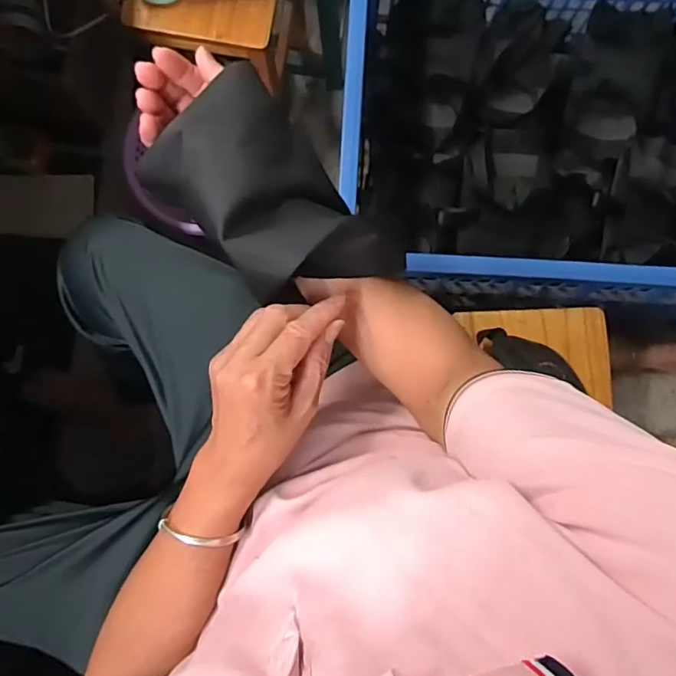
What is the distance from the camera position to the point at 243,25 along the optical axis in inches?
31.70

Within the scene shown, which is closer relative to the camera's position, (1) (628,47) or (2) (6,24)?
(2) (6,24)

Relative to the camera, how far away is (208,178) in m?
0.361

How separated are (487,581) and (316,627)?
106 mm

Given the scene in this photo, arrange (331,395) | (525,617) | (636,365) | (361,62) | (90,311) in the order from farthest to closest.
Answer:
(636,365), (361,62), (90,311), (331,395), (525,617)

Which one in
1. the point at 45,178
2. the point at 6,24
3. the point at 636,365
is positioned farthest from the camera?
the point at 636,365

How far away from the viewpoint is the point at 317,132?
1234mm

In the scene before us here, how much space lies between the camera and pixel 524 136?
3.103ft

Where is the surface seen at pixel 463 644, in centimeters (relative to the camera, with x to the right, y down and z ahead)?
(4.9, 12.0, 21.1)

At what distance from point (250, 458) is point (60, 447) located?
663 mm

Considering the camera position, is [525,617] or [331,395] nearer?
[525,617]

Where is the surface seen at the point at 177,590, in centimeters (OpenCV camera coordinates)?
(-11.3, 17.8, 37.9)

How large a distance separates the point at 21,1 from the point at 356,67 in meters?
0.599

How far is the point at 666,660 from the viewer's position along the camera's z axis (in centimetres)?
16.7

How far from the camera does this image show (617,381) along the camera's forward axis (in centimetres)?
117.9

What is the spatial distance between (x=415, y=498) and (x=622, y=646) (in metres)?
0.105

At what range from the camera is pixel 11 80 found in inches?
35.21

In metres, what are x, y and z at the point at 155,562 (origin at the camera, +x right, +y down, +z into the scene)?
(-0.132, 0.163, 0.390)

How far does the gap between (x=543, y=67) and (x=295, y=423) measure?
88.9 centimetres

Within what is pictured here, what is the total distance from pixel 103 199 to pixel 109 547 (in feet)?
2.173

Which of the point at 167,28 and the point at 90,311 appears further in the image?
the point at 167,28

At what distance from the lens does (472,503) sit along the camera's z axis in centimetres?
24.3

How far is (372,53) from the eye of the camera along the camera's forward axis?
101.8 centimetres
